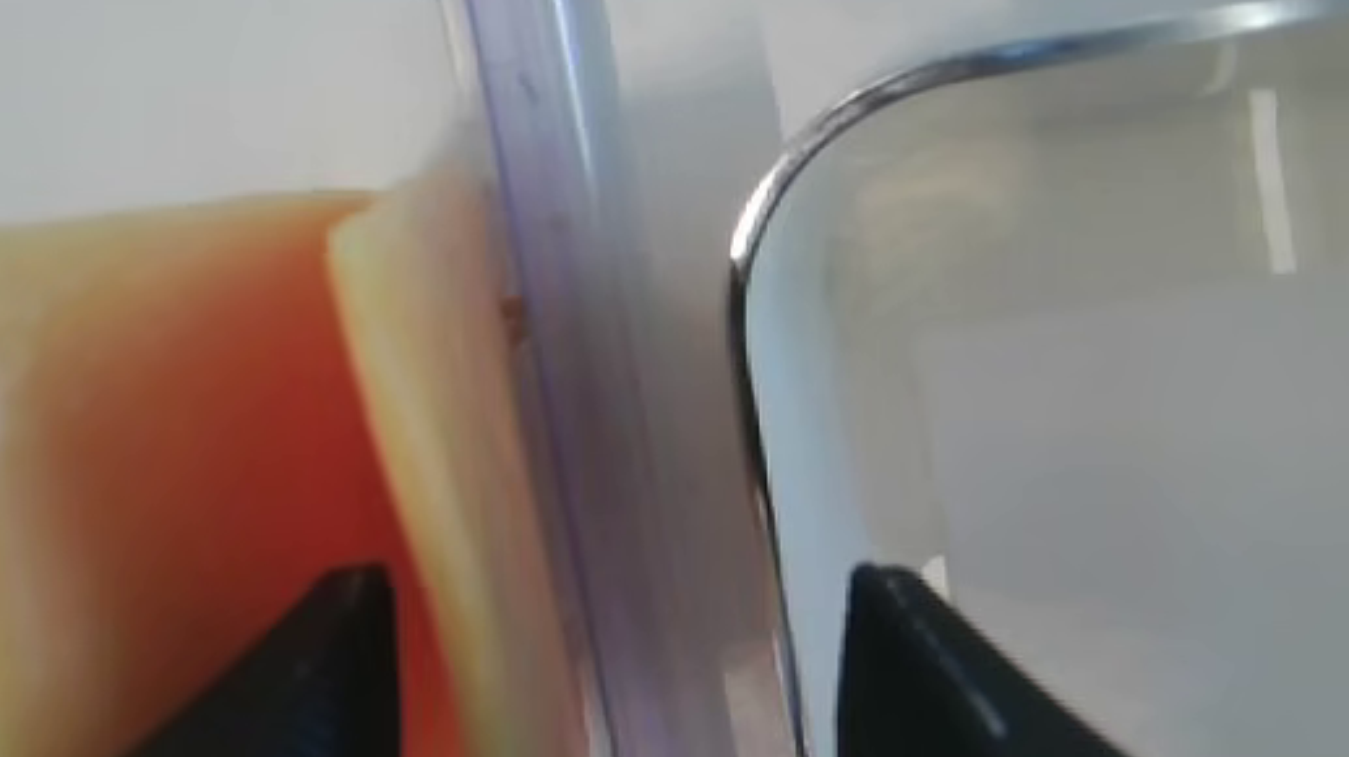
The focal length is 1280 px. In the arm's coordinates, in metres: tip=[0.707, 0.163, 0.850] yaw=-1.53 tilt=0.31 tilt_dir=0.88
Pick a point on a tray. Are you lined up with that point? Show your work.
Tray: pixel (778, 432)
Going straight down, the gripper lands at: (618, 616)
Gap right in the picture ≈ 0.010 m
Gap up in the picture ≈ 0.003 m
Picture right, in the arm's axes = (cos(yaw), sin(yaw)) = (cos(-1.53), sin(-1.53)) = (0.041, -0.999)
Picture up, in the arm's axes = (-sin(yaw), cos(yaw)) = (0.999, 0.041)
Move = gap right * picture right + gap up * picture up = 0.010 * (0.041, -0.999) + 0.003 * (0.999, 0.041) = (0.003, -0.010) m
Target = tip + move = (0.707, 0.163) + (0.003, -0.010) = (0.710, 0.153) m
Distance to move = sqrt(0.003^2 + (-0.010)^2) = 0.010 m
Lined up (within 0.02 m)? 0.010 < 0.02, so yes
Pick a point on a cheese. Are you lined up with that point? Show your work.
Cheese: pixel (165, 614)
Going straight down, the gripper lands at: (618, 616)
Gap right in the picture ≈ -0.034 m
Gap up in the picture ≈ 0.005 m
Picture right, in the arm's axes = (cos(yaw), sin(yaw)) = (cos(-1.53), sin(-1.53)) = (0.041, -0.999)
Picture up, in the arm's axes = (-sin(yaw), cos(yaw)) = (0.999, 0.041)
Move = gap right * picture right + gap up * picture up = -0.034 * (0.041, -0.999) + 0.005 * (0.999, 0.041) = (0.004, 0.034) m
Target = tip + move = (0.707, 0.163) + (0.004, 0.034) = (0.711, 0.197) m
Distance to move = sqrt(0.004^2 + 0.034^2) = 0.034 m
Lined up (within 0.02 m)? 0.034 >= 0.02, so no
